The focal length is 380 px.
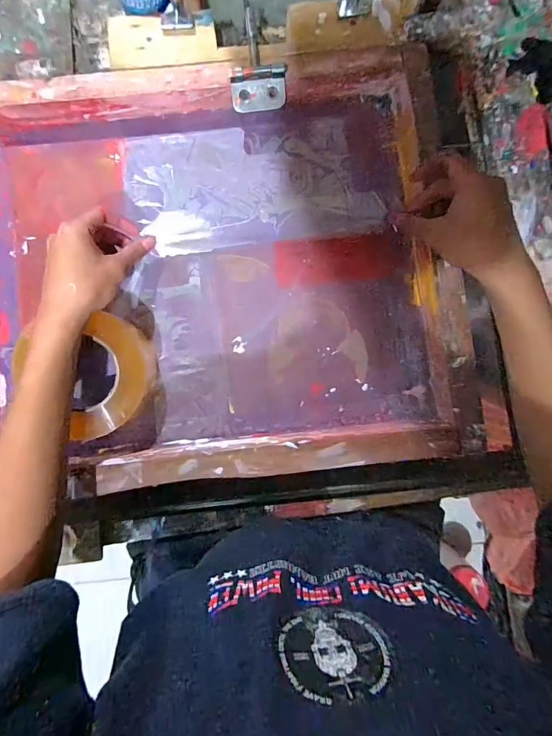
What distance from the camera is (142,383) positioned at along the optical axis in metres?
0.399

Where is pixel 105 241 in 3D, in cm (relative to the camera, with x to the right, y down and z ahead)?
(-19.0, -14.1, 39.7)

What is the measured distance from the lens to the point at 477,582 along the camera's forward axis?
3.132ft

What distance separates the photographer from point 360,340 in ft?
1.493

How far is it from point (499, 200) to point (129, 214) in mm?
377

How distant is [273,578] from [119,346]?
0.810 feet

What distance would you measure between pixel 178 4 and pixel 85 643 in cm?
83.4

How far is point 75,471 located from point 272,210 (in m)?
0.355

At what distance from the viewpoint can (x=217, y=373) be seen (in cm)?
44.5

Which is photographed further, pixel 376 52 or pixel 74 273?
pixel 376 52

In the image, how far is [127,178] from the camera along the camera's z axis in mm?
415

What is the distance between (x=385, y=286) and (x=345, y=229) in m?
0.081

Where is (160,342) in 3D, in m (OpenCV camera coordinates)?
(-0.135, -0.032, 0.437)

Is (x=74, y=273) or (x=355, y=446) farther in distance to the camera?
(x=355, y=446)

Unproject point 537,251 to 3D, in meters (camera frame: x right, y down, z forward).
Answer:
(0.315, -0.145, 0.473)

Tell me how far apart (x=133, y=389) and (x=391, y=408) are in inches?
11.28

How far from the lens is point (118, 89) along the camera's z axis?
0.378m

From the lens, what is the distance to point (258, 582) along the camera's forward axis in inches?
12.10

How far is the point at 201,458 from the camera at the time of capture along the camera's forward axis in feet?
1.344

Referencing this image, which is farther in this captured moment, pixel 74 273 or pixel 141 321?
pixel 141 321

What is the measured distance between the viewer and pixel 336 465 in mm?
424
